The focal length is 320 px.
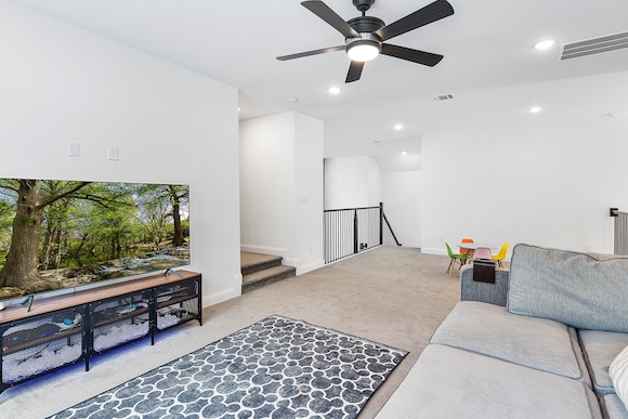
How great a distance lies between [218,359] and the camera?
8.29ft

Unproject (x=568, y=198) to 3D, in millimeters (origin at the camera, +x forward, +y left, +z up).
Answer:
(5833, -4705, 203)

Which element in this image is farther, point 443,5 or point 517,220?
point 517,220

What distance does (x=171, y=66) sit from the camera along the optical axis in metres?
3.33

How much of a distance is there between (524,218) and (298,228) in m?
4.48

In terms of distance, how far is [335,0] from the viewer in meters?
2.26

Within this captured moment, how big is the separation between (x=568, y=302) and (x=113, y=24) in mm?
3875

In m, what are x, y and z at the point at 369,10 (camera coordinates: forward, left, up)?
(2.37, -0.42, 1.51)

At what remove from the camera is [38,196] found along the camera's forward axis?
2295mm

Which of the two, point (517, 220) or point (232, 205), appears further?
point (517, 220)

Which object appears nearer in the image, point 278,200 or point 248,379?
point 248,379

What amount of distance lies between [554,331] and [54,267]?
11.0ft

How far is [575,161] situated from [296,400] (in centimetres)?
649

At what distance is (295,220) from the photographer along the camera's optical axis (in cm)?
517

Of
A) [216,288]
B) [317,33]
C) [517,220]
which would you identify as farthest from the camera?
[517,220]

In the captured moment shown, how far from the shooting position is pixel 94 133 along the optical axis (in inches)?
109

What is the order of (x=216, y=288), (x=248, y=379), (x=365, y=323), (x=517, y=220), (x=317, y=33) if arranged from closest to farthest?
(x=248, y=379) < (x=317, y=33) < (x=365, y=323) < (x=216, y=288) < (x=517, y=220)

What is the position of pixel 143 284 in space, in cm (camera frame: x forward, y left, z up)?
(282, 150, -66)

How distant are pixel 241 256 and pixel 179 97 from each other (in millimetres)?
2798

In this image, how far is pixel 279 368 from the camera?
2.39 meters

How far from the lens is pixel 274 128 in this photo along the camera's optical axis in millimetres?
5310

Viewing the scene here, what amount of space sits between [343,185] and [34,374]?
28.8 feet

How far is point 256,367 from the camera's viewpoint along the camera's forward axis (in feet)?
7.90
